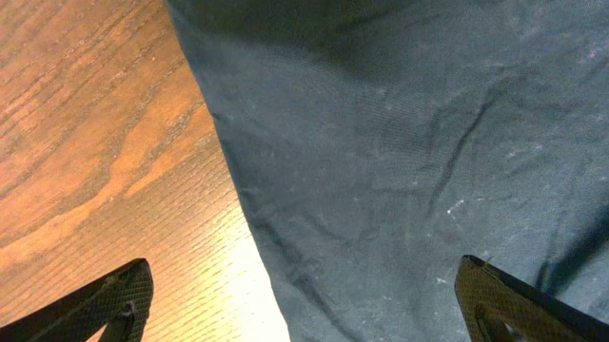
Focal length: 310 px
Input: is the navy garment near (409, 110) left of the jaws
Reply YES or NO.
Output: NO
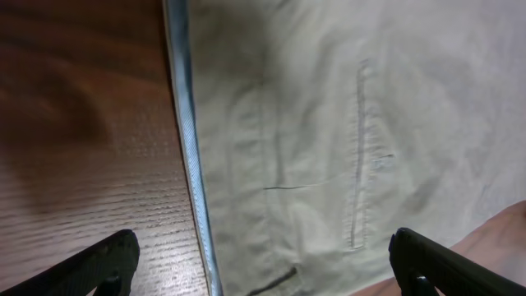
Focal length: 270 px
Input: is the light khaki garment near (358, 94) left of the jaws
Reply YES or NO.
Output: NO
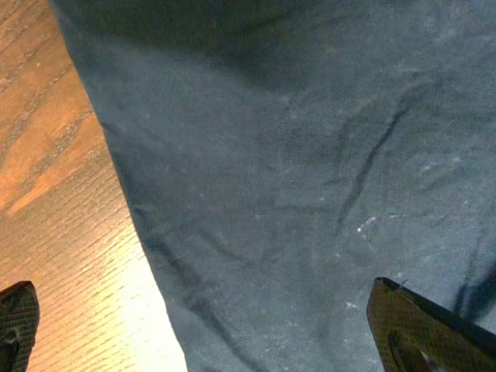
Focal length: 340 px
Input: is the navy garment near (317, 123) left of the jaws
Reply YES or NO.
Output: NO
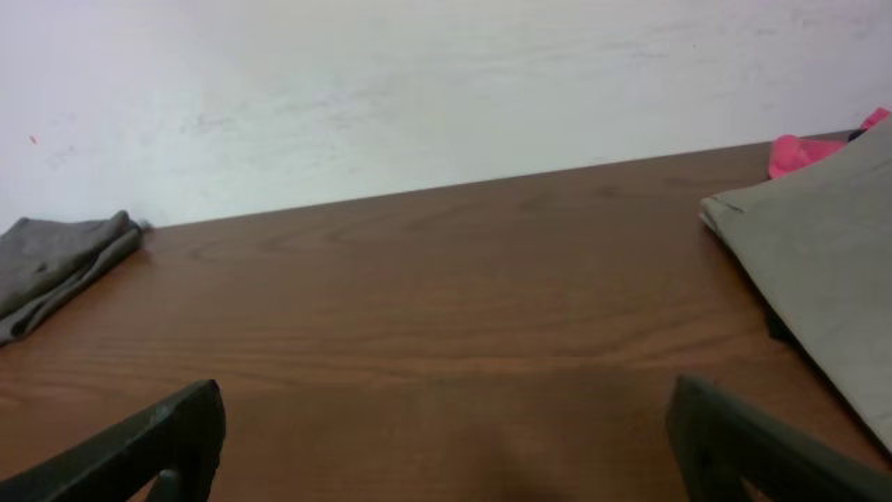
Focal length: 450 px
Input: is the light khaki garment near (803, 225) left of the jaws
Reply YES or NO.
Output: NO
